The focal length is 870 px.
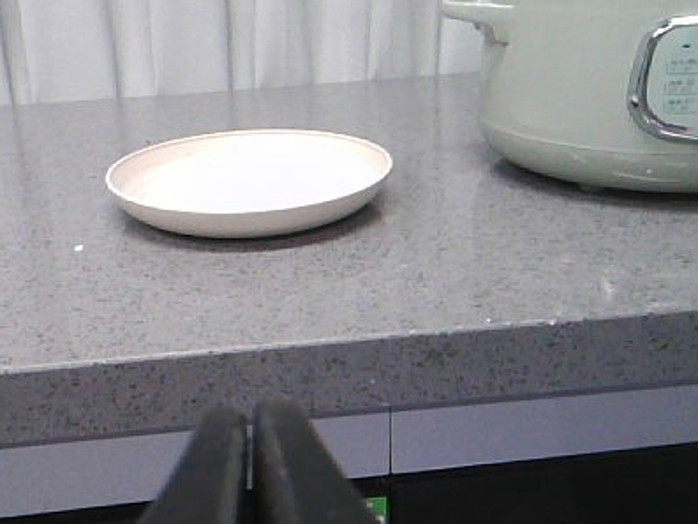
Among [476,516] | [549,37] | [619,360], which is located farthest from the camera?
[549,37]

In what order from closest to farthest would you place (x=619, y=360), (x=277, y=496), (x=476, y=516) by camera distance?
(x=277, y=496), (x=619, y=360), (x=476, y=516)

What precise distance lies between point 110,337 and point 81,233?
0.518ft

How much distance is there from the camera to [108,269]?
503 millimetres

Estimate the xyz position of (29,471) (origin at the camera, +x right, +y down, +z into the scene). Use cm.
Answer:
(-15.7, 10.4, 42.4)

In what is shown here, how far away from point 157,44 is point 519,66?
1.669 ft

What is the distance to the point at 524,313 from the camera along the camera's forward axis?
1.456ft

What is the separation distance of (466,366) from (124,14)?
2.266 ft

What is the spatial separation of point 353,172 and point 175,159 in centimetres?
13.5

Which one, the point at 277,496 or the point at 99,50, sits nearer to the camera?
the point at 277,496

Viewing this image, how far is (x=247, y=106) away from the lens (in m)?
0.918

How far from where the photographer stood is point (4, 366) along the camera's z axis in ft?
1.302

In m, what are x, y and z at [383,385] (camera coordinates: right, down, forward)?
(0.016, 0.060, 0.434)

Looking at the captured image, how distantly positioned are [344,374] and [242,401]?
0.166 feet

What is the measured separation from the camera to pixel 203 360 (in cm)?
41.0

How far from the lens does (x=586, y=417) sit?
474mm

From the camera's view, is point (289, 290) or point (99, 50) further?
point (99, 50)

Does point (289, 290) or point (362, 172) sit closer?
point (289, 290)

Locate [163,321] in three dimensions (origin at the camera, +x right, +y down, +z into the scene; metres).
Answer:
(-0.093, 0.031, 0.438)

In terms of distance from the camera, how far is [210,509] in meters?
0.089

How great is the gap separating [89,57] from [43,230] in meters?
0.453

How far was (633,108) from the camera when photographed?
54.6 centimetres

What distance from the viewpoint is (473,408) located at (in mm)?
458
